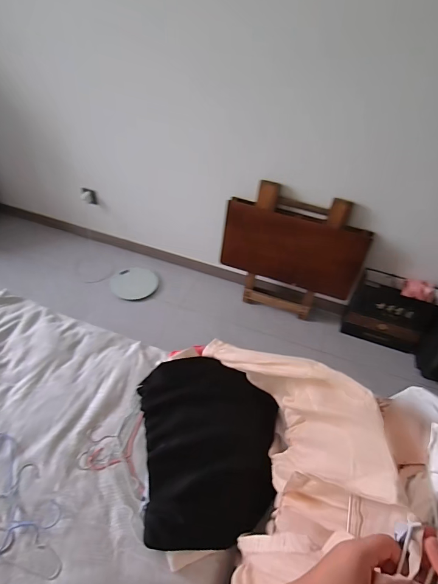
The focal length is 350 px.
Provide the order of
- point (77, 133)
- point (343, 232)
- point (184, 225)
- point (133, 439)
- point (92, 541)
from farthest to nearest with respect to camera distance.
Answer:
point (184, 225), point (77, 133), point (343, 232), point (133, 439), point (92, 541)

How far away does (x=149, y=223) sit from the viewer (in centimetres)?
236.9

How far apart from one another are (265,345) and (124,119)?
152.5 centimetres

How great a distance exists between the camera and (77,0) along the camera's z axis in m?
1.93

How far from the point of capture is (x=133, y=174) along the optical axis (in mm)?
2249

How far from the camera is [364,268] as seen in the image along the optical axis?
1.72 metres

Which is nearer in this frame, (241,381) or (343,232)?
(241,381)

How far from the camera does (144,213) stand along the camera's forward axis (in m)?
2.33

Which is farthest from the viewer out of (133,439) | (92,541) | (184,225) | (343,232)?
(184,225)

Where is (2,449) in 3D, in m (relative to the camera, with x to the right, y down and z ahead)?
(-0.572, 0.418, 0.891)

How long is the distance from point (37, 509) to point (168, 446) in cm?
33.5

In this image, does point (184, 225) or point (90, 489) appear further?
point (184, 225)

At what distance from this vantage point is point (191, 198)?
2452mm

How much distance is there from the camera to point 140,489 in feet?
2.70

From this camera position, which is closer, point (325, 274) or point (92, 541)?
point (92, 541)

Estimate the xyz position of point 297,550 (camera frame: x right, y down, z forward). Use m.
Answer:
(0.120, 0.394, 0.485)

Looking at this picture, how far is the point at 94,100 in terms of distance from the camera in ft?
6.66

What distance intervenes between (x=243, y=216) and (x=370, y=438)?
4.594 feet

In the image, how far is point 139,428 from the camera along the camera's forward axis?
3.031 ft

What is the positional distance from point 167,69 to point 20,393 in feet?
6.38

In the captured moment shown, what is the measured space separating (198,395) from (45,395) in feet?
1.49

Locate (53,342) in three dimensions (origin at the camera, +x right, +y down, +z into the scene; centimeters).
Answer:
(-53.1, 16.7, 111.6)

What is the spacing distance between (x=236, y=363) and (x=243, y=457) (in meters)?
0.28
